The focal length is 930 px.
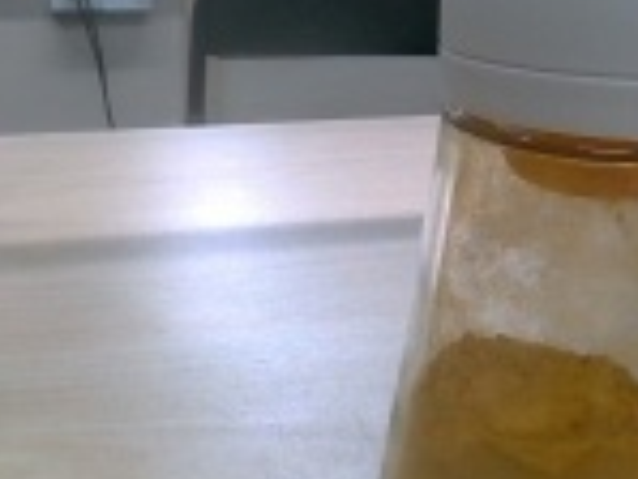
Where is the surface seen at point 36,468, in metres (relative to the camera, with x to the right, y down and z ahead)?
(-0.074, 0.060, 0.239)

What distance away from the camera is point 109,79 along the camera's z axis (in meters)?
1.574

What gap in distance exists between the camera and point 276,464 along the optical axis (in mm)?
249

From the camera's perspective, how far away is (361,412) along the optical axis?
0.275 meters

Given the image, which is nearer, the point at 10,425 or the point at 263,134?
the point at 10,425

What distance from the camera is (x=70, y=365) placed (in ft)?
0.961

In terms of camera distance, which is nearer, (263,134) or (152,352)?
(152,352)

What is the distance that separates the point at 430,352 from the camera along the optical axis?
178 mm

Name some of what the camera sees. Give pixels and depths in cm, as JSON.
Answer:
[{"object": "orange-powder jar", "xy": [593, 305], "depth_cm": 15.6}]

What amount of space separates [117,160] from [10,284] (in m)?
0.173

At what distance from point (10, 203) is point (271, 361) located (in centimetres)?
20.0

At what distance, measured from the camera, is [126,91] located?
159.1cm

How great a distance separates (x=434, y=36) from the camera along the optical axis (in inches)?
44.63

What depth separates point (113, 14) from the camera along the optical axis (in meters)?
1.538

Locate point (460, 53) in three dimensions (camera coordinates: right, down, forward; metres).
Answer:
(0.021, -0.029, 0.146)

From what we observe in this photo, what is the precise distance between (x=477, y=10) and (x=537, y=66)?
0.040 feet

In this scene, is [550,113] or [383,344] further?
[383,344]

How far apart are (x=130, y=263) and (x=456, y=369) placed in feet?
0.744
